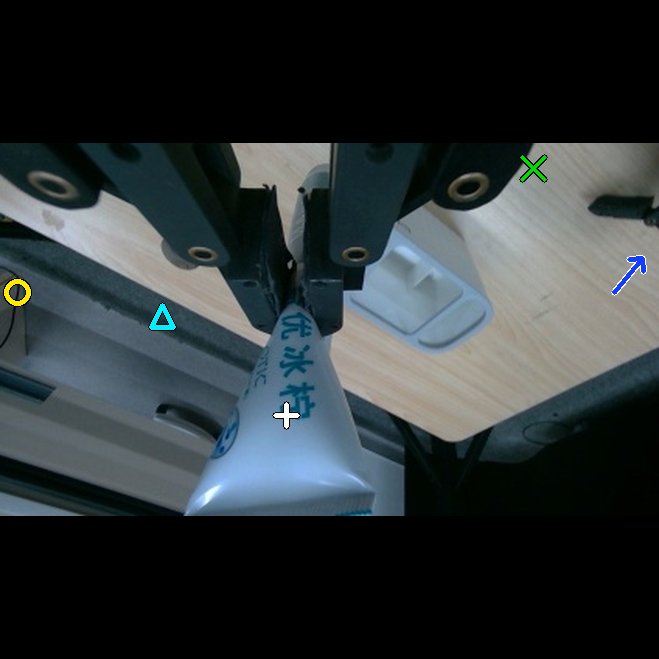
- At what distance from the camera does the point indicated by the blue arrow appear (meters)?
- The point indicated by the blue arrow sits about 0.346 metres away.
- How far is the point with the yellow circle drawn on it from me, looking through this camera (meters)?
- The point with the yellow circle drawn on it sits about 1.335 metres away.
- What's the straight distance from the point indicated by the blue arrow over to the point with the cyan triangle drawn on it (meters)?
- About 1.429 metres apart.
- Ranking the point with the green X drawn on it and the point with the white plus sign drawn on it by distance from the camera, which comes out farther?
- The point with the green X drawn on it.
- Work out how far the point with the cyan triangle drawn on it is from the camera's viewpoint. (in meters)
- Around 1.365 metres.
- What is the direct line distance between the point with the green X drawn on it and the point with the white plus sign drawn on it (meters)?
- Straight line: 0.344 metres.
